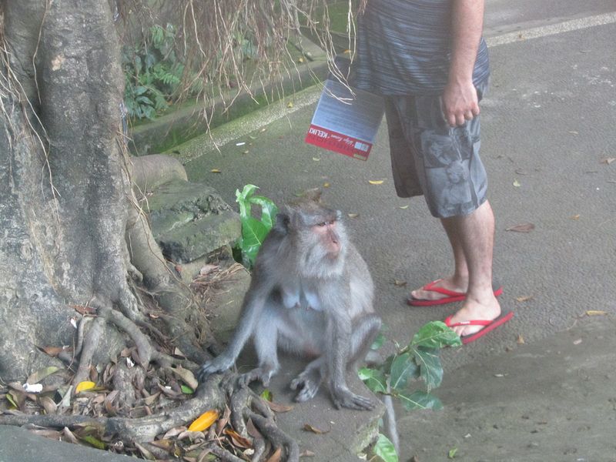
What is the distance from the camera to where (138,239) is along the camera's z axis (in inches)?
143

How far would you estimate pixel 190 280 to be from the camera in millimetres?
4309

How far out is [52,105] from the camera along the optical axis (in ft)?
9.50

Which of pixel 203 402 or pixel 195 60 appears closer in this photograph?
pixel 203 402

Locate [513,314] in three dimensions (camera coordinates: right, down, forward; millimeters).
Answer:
(1072, 435, 4473)

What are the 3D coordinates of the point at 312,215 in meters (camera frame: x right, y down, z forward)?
(0.02, -0.06, 3.31)

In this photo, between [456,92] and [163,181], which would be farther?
[163,181]

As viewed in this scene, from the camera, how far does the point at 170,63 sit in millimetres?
7164

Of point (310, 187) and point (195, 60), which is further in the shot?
point (310, 187)

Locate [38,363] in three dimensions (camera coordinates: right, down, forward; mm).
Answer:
(-934, 457, 2975)

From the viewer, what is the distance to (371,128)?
4160 mm

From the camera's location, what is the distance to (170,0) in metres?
3.40

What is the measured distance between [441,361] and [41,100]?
2.30 meters

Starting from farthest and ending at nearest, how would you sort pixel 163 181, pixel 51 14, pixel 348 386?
pixel 163 181, pixel 348 386, pixel 51 14

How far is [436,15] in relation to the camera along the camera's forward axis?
3.77 metres

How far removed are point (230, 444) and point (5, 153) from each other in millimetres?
1217

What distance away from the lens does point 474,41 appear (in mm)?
3680

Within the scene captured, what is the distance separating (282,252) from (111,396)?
0.88m

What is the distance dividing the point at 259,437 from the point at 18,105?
1374 mm

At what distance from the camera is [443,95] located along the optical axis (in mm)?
3820

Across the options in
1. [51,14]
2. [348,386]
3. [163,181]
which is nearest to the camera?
[51,14]

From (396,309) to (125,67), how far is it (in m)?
2.75

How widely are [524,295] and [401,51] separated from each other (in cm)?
155
